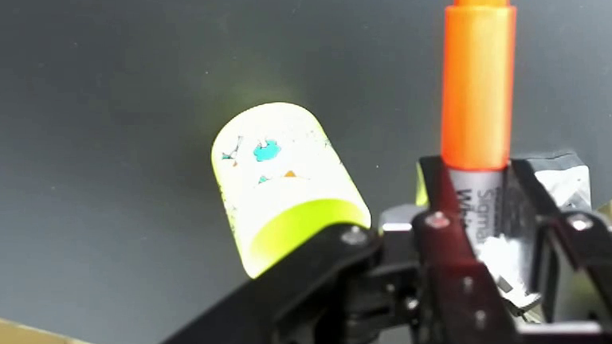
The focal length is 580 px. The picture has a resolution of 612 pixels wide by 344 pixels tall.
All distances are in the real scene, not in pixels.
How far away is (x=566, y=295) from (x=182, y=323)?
0.479m

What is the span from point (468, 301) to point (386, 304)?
0.031m

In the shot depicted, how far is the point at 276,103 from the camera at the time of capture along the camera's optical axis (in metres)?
0.413

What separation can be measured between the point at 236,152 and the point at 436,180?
251 millimetres

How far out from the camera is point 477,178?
0.158m

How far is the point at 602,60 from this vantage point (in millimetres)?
499

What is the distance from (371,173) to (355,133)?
0.176ft

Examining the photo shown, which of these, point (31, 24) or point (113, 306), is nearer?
point (31, 24)

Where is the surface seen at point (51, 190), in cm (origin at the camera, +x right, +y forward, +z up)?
(-16.4, 40.4, -1.1)

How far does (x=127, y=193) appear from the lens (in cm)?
42.6

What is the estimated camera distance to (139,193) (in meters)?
0.430

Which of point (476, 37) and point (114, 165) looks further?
point (114, 165)

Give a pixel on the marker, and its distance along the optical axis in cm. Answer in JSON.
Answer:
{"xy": [478, 91], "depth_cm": 15.1}

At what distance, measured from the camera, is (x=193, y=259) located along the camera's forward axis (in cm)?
49.7

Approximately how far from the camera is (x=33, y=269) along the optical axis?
448mm

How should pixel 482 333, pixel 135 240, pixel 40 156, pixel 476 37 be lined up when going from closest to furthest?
pixel 482 333, pixel 476 37, pixel 40 156, pixel 135 240

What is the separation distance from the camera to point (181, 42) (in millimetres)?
357

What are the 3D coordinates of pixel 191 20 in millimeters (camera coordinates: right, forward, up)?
(-67, 350, 90)
